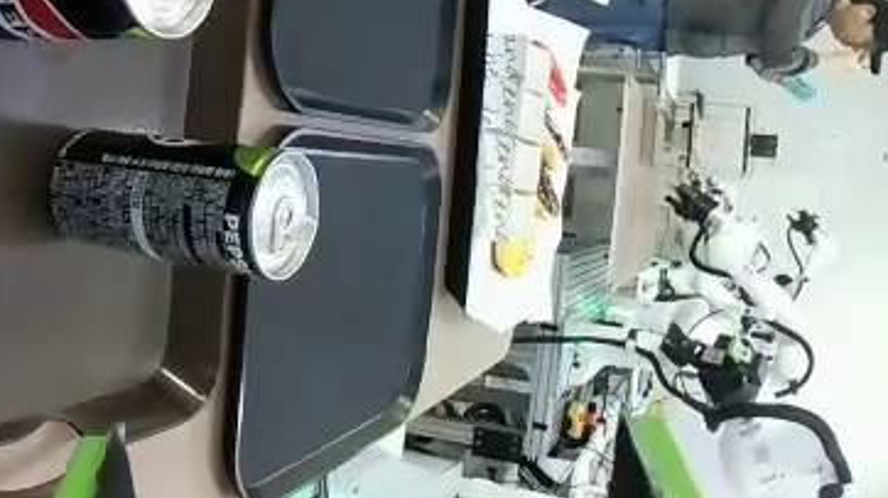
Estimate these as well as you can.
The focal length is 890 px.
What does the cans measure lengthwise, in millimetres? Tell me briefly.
118 millimeters or so.
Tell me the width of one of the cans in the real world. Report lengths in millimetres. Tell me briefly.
Maybe 49 millimeters.
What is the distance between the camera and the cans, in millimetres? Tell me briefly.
Around 341 millimeters.
